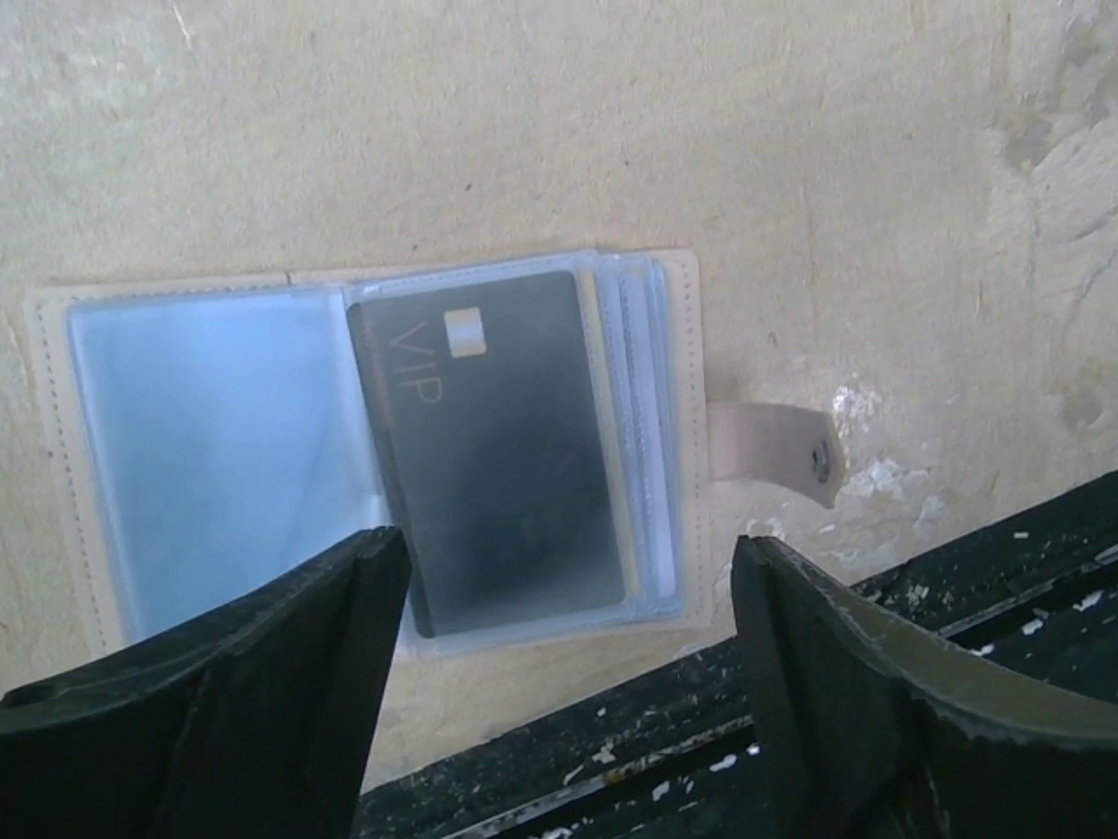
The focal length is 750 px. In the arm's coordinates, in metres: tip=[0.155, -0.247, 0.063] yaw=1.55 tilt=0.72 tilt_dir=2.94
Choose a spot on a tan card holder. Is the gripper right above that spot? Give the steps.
Tan card holder: pixel (205, 446)
Spot straight below the gripper: (548, 502)
Error right in the picture ≈ -0.082 m
Error up in the picture ≈ 0.014 m
Picture right, in the arm's axes = (cos(yaw), sin(yaw)) = (cos(1.55), sin(1.55)) = (0.021, 1.000)
Picture up, in the arm's axes = (-sin(yaw), cos(yaw)) = (-1.000, 0.021)
Move = error right · picture right + error up · picture up = -0.082 · (0.021, 1.000) + 0.014 · (-1.000, 0.021) = (-0.016, -0.082) m
Target = tip + move = (0.155, -0.247) + (-0.016, -0.082) = (0.139, -0.329) m
Distance to move = √((-0.016)² + (-0.082)²) = 0.084 m
Lined up (within 0.02 m)? 0.084 ≥ 0.02, so no
